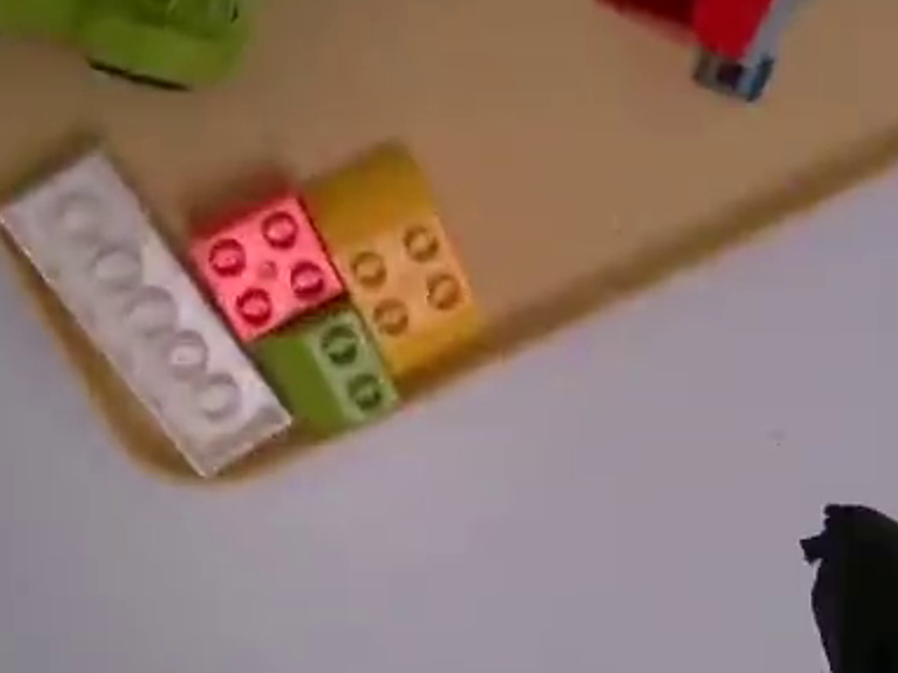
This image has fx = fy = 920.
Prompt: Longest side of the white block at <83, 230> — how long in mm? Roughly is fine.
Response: 99

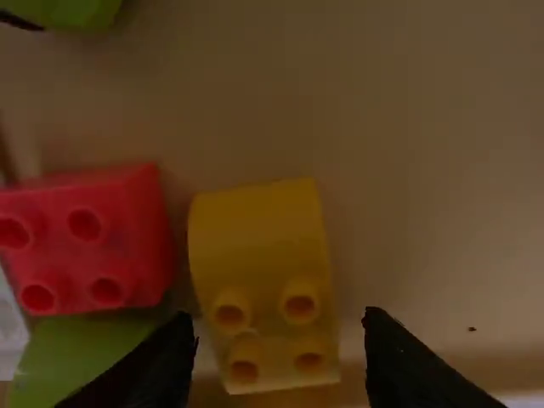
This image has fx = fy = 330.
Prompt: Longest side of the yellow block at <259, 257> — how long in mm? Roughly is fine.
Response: 54

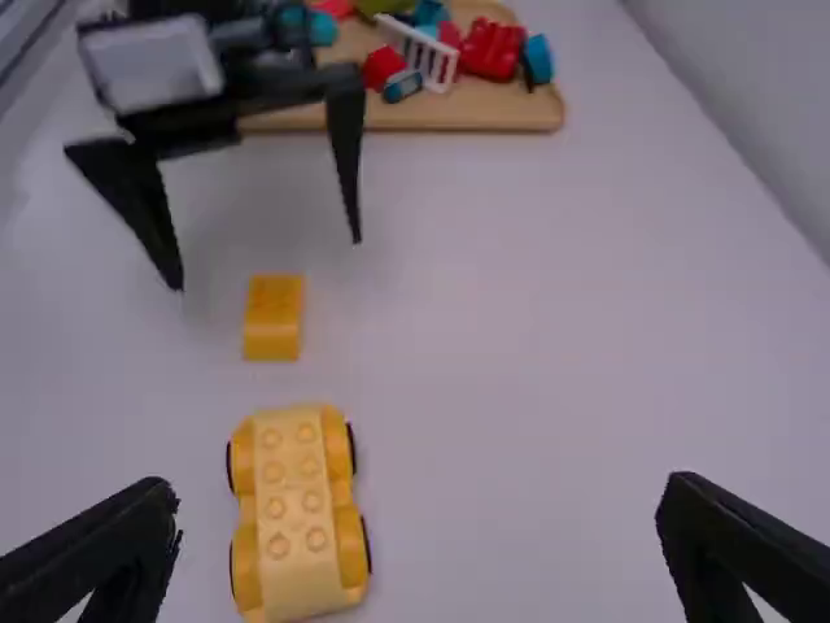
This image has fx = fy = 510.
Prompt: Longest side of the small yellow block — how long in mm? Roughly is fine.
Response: 53

